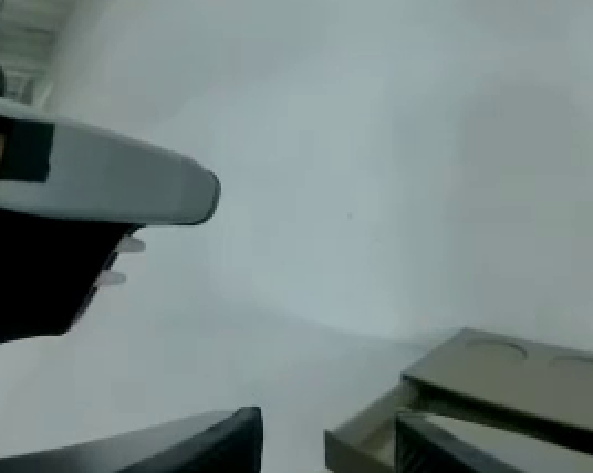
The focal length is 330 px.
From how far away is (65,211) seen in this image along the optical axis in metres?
0.101

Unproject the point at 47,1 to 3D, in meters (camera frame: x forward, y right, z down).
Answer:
(1.824, -1.820, -1.690)

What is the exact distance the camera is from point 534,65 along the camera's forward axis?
36.7 cm

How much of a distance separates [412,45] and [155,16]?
102.6cm

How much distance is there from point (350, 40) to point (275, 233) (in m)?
0.403

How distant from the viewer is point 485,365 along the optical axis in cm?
32.0

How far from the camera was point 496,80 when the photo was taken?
40.4cm

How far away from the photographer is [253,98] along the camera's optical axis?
2.366ft

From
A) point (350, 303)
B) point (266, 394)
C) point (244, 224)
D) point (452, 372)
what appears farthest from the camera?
point (244, 224)

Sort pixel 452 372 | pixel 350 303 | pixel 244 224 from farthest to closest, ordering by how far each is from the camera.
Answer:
pixel 244 224 → pixel 350 303 → pixel 452 372

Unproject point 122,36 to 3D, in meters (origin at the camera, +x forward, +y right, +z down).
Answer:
(1.246, -0.761, -0.863)

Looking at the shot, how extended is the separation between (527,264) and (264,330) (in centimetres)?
47.5

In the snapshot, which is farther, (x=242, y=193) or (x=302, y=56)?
(x=242, y=193)

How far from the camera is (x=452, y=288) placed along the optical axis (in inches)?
18.09

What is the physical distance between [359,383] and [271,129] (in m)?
0.521

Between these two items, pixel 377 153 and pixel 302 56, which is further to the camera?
pixel 302 56

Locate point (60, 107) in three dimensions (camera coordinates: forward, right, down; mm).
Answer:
(1933, -1592, -867)

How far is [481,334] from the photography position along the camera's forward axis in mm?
415

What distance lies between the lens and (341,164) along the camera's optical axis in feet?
1.905

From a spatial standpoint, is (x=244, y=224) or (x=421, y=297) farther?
(x=244, y=224)

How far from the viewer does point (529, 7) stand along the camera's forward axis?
359mm

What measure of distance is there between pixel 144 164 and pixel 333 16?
62.6 centimetres

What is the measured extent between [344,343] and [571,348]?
0.353 meters
